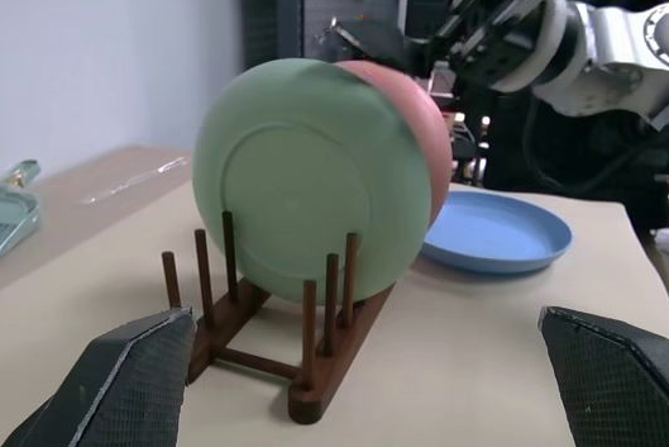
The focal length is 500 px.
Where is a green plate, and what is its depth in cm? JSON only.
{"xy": [306, 155], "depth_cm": 32.2}
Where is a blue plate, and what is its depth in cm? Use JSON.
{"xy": [483, 233], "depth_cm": 57.3}
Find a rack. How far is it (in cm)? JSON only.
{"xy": [315, 380], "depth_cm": 31.8}
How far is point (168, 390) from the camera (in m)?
0.086
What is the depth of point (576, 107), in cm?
34.9
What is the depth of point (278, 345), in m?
0.379
